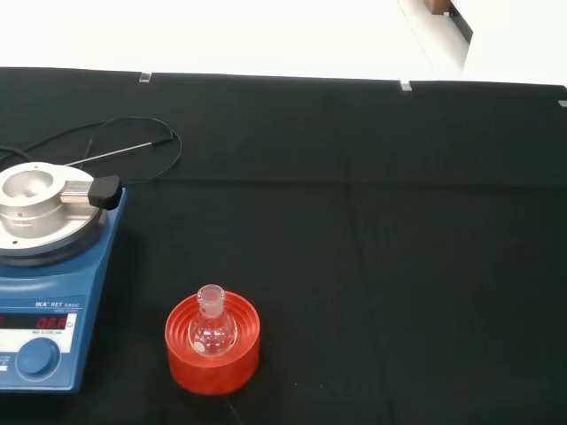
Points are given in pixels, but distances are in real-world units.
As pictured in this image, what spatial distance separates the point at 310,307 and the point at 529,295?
0.271 metres

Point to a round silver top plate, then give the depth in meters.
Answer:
(55, 237), 0.565 meters

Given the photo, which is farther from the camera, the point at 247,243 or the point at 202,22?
the point at 202,22

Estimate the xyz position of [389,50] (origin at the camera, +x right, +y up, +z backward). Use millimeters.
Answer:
(252, 395, -1321)

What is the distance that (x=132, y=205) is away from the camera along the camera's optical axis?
74.1cm

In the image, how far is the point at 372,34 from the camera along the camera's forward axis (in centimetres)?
139.1

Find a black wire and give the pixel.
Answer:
[162, 142]

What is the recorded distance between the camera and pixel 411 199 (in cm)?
79.2

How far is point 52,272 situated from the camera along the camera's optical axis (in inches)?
22.45

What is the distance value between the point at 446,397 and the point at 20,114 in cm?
76.6

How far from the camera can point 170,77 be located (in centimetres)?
102.2

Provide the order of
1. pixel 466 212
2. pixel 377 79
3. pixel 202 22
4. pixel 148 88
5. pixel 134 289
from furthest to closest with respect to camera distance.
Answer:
pixel 202 22, pixel 377 79, pixel 148 88, pixel 466 212, pixel 134 289

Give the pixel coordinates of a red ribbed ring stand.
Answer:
(213,377)

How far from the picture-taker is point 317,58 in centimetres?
125.4

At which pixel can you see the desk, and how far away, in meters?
(399, 221), 0.753 meters

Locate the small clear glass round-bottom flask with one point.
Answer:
(213, 325)

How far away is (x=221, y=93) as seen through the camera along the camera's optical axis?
990 mm

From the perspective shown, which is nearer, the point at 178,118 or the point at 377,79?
the point at 178,118

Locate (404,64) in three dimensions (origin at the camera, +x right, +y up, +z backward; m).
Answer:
(0.277, 0.349, -1.269)

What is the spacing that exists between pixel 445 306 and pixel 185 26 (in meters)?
0.984

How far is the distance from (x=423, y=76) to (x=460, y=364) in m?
0.687

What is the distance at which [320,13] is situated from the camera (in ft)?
4.801
